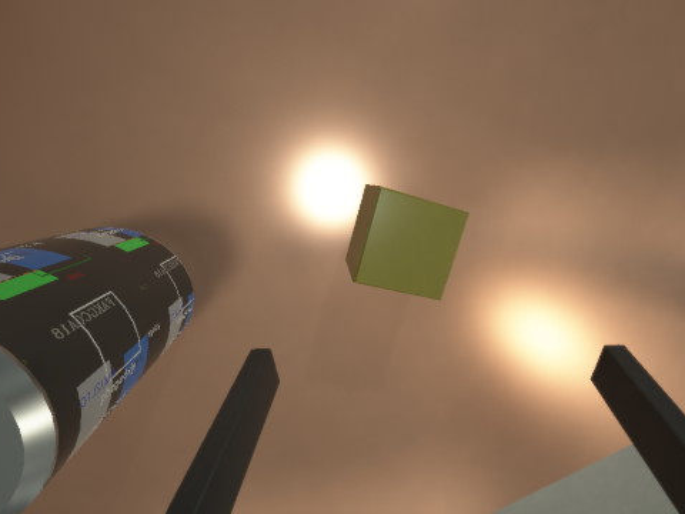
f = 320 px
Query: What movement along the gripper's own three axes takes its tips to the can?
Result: left by 10.5 cm, up by 0.1 cm, forward by 0.1 cm
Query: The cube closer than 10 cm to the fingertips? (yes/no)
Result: yes
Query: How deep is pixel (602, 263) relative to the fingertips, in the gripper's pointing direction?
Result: 15.1 cm
